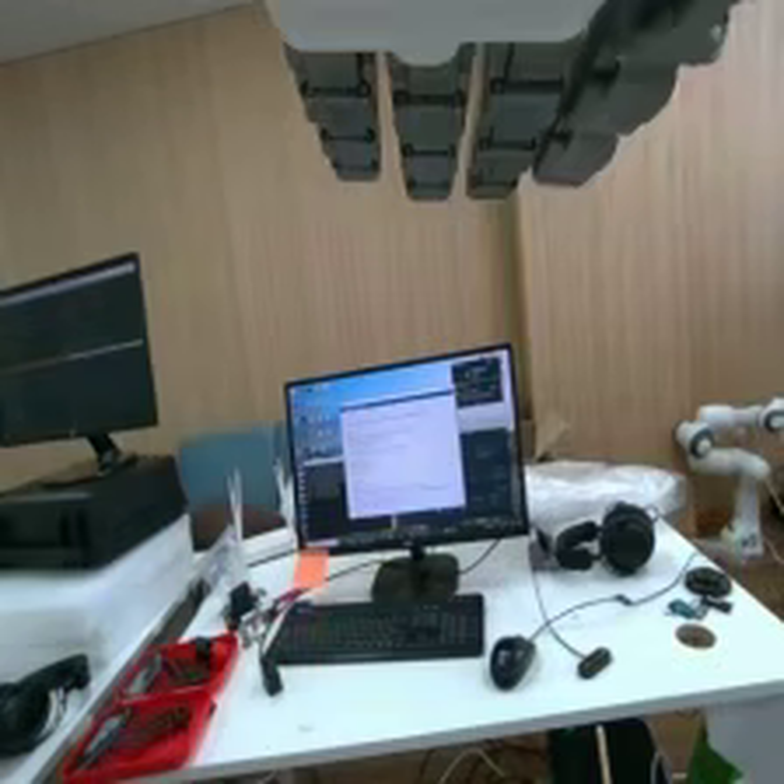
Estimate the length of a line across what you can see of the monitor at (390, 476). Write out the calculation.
Actual size ≈ 53.4 cm
Endpoints: (294, 485), (520, 464)
Apparent size = √((520 − 294)² + (485 − 464)²) = 227 px
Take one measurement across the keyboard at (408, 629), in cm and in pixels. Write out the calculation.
Actual size ≈ 43.4 cm
Endpoints: (277, 635), (483, 626)
Apparent size = √((483 − 277)² + (635 − 626)²) = 206 px
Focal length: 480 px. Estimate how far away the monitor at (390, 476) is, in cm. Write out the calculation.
Depth = focal length × actual size / apparent size = 480 × 53.4 / 227 = 112.9 cm
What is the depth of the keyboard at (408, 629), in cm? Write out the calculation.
Depth = focal length × actual size / apparent size = 480 × 43.4 / 206 = 101.1 cm
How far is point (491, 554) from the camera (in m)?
1.203
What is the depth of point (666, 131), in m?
2.427
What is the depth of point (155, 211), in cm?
277.8
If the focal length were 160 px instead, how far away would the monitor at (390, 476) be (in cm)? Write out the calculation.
Depth = focal length × actual size / apparent size = 160 × 53.4 / 227 = 37.6 cm
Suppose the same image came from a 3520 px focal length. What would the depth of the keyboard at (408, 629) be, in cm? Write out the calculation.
Depth = focal length × actual size / apparent size = 3520 × 43.4 / 206 = 741.6 cm
